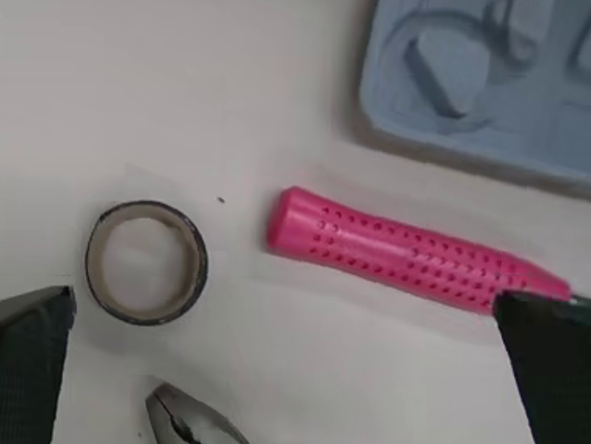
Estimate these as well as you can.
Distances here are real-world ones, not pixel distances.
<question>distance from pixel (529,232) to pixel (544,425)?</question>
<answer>0.137 meters</answer>
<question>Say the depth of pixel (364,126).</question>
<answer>0.216 meters</answer>
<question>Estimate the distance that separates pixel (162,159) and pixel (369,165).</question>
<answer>0.071 meters</answer>
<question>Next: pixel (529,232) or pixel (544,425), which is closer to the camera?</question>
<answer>pixel (544,425)</answer>
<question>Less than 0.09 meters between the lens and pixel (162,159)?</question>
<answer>no</answer>
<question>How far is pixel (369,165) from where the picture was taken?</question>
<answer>0.215 meters</answer>
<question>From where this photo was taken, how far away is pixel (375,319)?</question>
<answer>0.210 meters</answer>
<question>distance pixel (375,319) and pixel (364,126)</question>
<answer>0.066 meters</answer>
